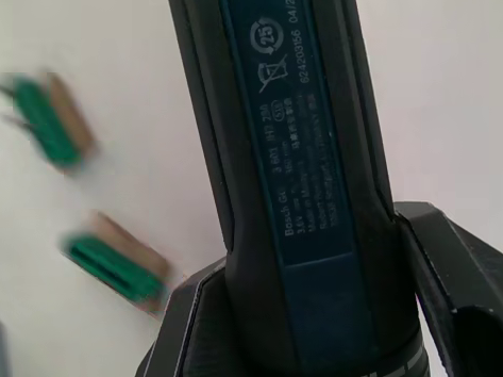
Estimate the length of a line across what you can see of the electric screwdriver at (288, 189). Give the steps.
Actual span: about 3.0 cm
Edges: (216, 204), (386, 170)
Apparent span = sqrt((386 - 216)^2 + (204 - 170)^2) = 173 px
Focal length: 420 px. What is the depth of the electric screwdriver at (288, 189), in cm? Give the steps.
Distance = focal length * actual span / apparent span = 420 * 3.0 / 173 = 7.3 cm
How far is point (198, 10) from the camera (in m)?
0.065
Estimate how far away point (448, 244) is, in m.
0.067
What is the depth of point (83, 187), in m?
0.204
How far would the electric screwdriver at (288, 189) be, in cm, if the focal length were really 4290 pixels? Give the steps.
Distance = focal length * actual span / apparent span = 4290 * 3.0 / 173 = 74.4 cm
